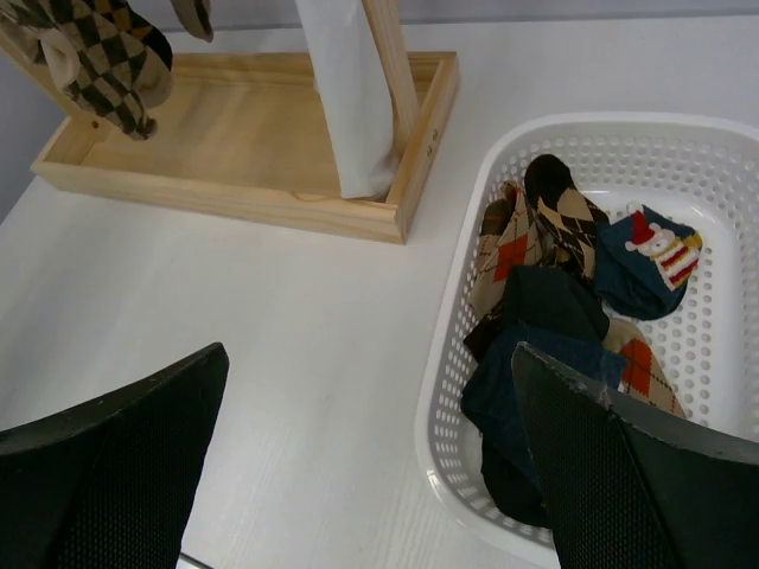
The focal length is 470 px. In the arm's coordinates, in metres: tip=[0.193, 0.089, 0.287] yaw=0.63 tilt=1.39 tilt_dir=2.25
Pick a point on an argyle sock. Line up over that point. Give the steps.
Argyle sock: at (567, 213)
Going straight down, the gripper lands at: (449, 459)
Gap right in the picture ≈ 0.125 m
Gap up in the picture ≈ 0.219 m
Picture right, in the arm's axes = (cos(yaw), sin(yaw)) = (cos(0.63), sin(0.63)) = (0.808, 0.589)
Picture up, in the arm's axes = (-sin(yaw), cos(yaw)) = (-0.589, 0.808)
Move = gap right * picture right + gap up * picture up = 0.125 * (0.808, 0.589) + 0.219 * (-0.589, 0.808) = (-0.028, 0.251) m
Target = tip + move = (0.193, 0.089) + (-0.028, 0.251) = (0.165, 0.340) m
Length of the move = sqrt((-0.028)^2 + 0.251^2) = 0.253 m
Lined up before moving (within 0.02 m)? 0.253 >= 0.02, so no
